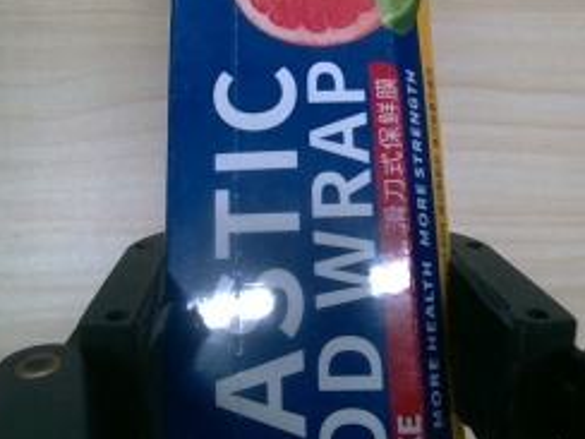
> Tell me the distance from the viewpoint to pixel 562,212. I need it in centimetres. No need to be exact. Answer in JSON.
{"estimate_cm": 21}
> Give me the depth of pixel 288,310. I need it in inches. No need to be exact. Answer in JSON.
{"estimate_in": 3}
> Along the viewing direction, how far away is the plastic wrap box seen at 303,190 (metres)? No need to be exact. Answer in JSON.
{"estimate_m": 0.08}
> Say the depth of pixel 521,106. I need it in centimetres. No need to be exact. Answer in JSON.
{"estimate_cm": 21}
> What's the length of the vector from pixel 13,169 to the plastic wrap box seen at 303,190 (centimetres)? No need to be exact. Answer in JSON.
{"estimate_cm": 13}
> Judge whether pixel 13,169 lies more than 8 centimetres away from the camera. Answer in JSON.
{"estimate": true}
